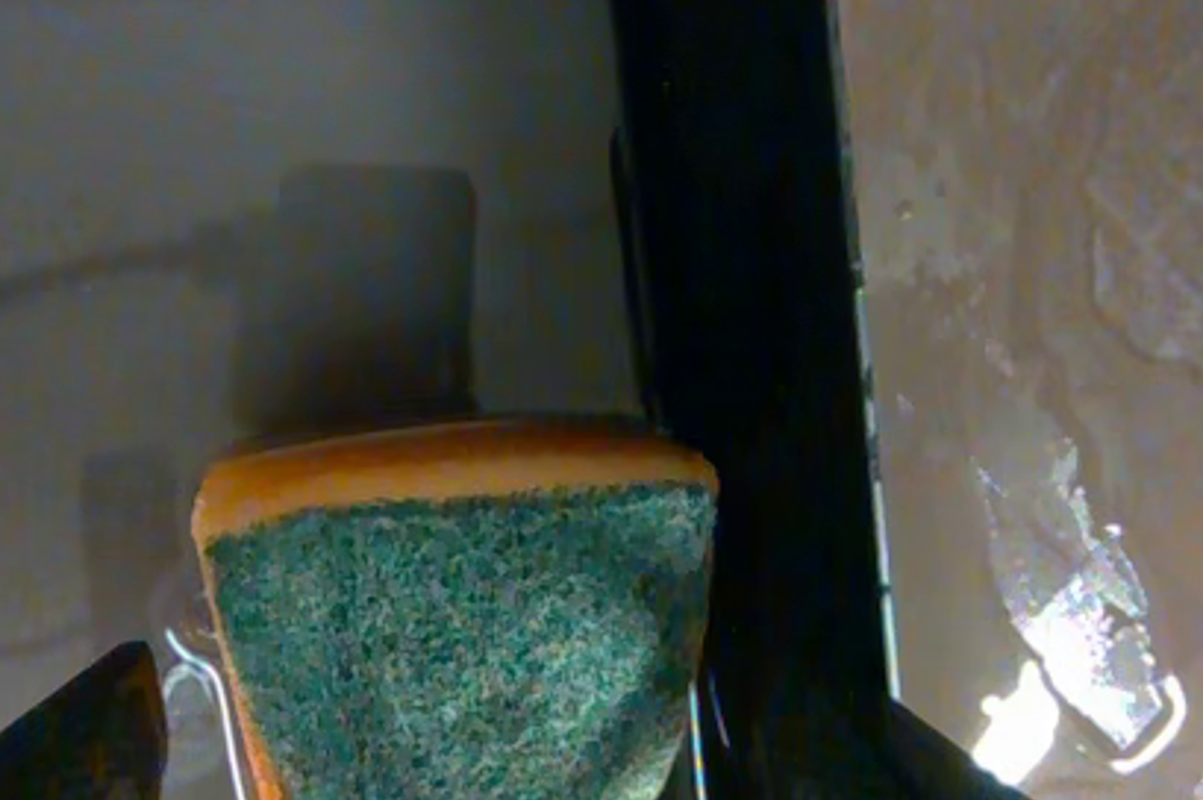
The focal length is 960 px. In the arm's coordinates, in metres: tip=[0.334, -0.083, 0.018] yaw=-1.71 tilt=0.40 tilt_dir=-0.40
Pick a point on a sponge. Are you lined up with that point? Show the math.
Sponge: at (457, 566)
Where the gripper would land: (460, 690)
Offset right in the picture ~ -0.001 m
Offset up in the picture ~ 0.015 m
Picture right, in the arm's axes = (cos(yaw), sin(yaw)) = (cos(-1.71), sin(-1.71)) = (-0.139, -0.990)
Picture up, in the arm's axes = (-sin(yaw), cos(yaw)) = (0.990, -0.139)
Move = offset right * picture right + offset up * picture up = -0.001 * (-0.139, -0.990) + 0.015 * (0.990, -0.139) = (0.015, -0.001) m
New position = tip + move = (0.334, -0.083) + (0.015, -0.001) = (0.349, -0.084) m
Length of the move = sqrt(0.015**2 + (-0.001)**2) = 0.015 m
Lined up (within 0.02 m)? 0.015 < 0.02, so yes
